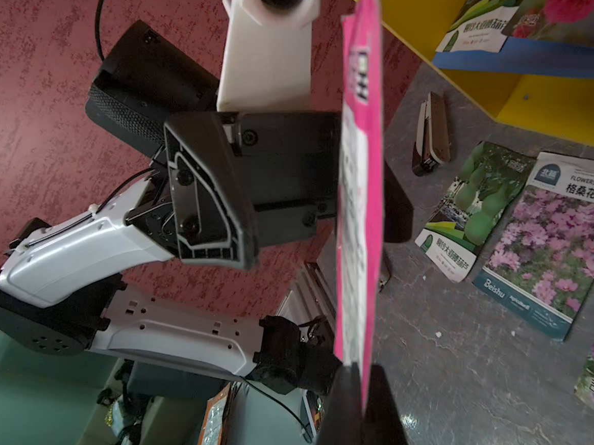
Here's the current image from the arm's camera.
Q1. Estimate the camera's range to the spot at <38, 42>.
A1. 642 mm

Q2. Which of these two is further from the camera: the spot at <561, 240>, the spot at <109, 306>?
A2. The spot at <109, 306>

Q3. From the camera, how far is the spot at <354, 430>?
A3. 73 mm

